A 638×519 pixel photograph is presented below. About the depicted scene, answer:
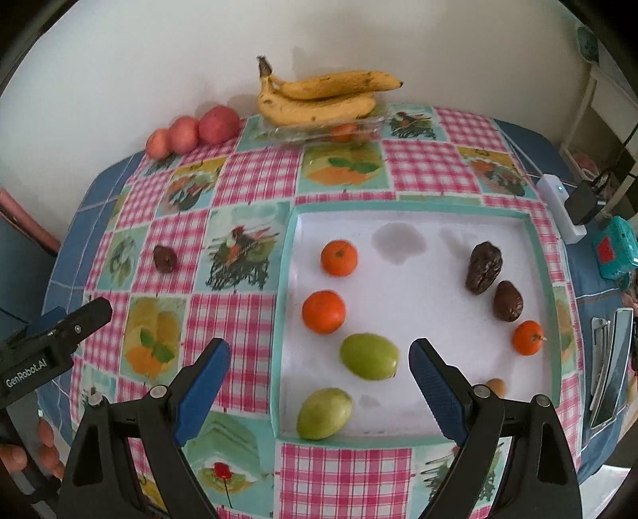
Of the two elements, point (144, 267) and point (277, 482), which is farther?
point (144, 267)

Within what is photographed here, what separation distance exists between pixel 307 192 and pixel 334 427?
0.257 meters

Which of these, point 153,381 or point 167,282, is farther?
point 167,282

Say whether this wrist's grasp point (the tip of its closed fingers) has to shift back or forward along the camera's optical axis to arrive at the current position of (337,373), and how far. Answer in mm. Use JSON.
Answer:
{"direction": "forward", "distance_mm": 80}

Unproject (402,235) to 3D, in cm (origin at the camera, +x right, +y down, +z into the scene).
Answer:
(9.2, -4.2, 25.3)

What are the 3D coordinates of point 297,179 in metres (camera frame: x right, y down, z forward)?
(-0.026, -0.124, 0.303)

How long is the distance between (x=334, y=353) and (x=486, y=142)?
1.390 feet

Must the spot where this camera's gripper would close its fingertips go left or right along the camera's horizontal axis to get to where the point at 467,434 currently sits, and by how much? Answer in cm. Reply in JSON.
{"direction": "right", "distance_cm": 4.3}

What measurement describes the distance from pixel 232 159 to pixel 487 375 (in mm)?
452

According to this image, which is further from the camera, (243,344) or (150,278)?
(150,278)

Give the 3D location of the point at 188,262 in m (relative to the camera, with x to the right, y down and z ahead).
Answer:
(-0.167, -0.015, 0.286)

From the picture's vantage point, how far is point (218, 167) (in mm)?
348

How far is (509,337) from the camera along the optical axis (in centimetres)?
19.2

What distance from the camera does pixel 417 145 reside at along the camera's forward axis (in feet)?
1.032

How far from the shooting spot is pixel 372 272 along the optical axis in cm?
24.2

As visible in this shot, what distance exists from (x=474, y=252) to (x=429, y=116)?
297mm

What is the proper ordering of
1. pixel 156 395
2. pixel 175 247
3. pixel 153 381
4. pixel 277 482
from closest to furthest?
1. pixel 156 395
2. pixel 277 482
3. pixel 153 381
4. pixel 175 247

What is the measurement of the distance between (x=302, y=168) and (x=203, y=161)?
19.8 centimetres

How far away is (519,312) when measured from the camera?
175 millimetres

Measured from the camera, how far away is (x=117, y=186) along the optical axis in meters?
0.417

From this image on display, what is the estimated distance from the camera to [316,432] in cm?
16.5

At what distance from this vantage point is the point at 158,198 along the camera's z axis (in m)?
0.345

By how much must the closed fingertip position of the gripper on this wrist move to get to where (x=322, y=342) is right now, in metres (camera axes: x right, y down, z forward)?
(0.004, 0.027, 0.093)

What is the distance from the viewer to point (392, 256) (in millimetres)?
245

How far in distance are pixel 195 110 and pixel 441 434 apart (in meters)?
0.668

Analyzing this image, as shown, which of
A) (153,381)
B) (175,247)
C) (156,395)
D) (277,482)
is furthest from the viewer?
(175,247)

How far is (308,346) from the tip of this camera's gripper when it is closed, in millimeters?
99
